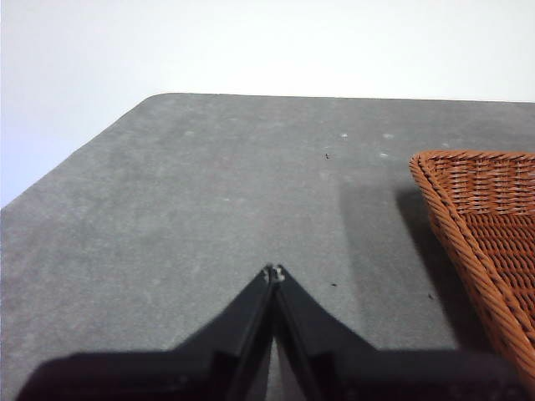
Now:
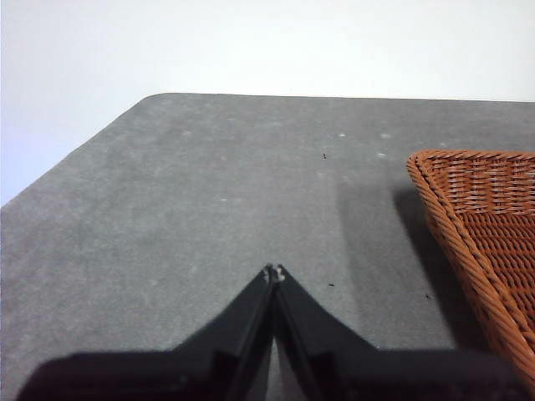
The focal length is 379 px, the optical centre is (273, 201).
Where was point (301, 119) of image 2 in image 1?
[303, 119]
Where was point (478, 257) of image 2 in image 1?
[481, 258]
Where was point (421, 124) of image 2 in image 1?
[424, 125]
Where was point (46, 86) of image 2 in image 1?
[49, 86]
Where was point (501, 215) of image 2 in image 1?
[503, 216]
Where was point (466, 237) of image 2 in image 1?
[469, 237]
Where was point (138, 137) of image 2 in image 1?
[140, 137]
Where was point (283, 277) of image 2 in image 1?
on the gripper
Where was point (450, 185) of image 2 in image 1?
[453, 186]
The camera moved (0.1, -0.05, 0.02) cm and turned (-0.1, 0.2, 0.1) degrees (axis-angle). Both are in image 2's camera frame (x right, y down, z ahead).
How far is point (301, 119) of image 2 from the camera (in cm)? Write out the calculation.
Same point in image 1: (303, 119)
Lens distortion: small
Without the rotation = (303, 119) rotated by (0.1, -0.2, -0.1) degrees = (302, 118)
Shift in x = 302 − 301 = 1 px, too small to triangulate
Depth ≈ 63.6 cm
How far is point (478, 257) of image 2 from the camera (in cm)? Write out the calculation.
Same point in image 1: (481, 258)
Lens distortion: small
Without the rotation = (481, 258) rotated by (0.1, -0.2, -0.1) degrees = (479, 257)
Shift in x = 479 − 478 = 1 px, too small to triangulate
Depth ≈ 23.5 cm
